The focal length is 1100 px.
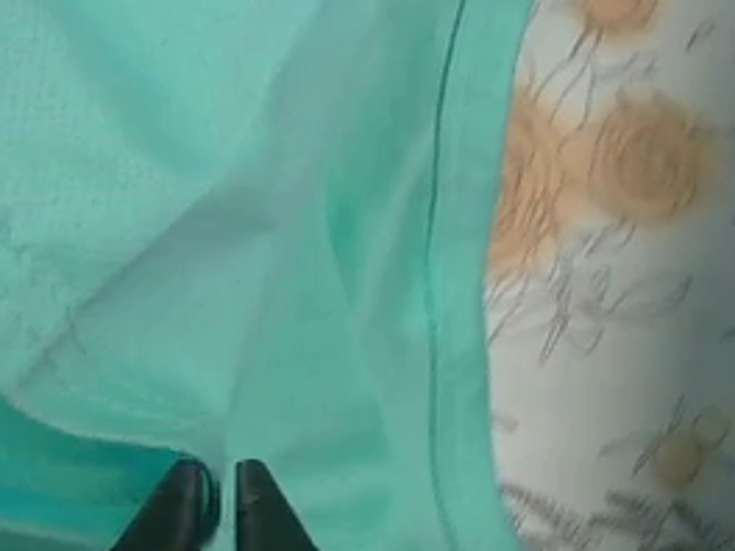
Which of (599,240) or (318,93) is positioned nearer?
(318,93)

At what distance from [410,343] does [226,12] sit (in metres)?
0.080

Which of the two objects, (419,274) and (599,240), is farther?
(599,240)

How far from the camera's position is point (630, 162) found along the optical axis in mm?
258

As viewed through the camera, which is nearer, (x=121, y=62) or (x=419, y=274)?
(x=121, y=62)

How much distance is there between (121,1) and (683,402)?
0.153 m

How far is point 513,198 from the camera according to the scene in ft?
0.815

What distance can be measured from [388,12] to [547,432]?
9.6 cm

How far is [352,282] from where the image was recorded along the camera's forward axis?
8.85 inches

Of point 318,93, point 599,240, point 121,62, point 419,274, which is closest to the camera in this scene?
point 121,62

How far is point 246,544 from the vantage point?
11.0cm

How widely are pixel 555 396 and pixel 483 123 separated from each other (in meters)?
0.061

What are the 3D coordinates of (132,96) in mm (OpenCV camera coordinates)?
(-37, -28, 170)

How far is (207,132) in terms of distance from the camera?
173 millimetres

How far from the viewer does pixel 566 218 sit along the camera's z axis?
0.252 meters

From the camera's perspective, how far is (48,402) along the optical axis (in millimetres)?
149

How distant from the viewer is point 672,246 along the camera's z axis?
0.259 metres

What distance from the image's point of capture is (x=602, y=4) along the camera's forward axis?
0.859ft

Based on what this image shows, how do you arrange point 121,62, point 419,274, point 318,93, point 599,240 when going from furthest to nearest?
point 599,240
point 419,274
point 318,93
point 121,62

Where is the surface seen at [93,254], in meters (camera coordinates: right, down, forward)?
(-0.040, -0.003, 0.156)

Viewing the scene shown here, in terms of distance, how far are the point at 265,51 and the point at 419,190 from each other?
6.0cm

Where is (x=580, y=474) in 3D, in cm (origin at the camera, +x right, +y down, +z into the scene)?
(4.6, 4.4, 24.5)

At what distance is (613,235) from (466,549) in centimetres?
7.9
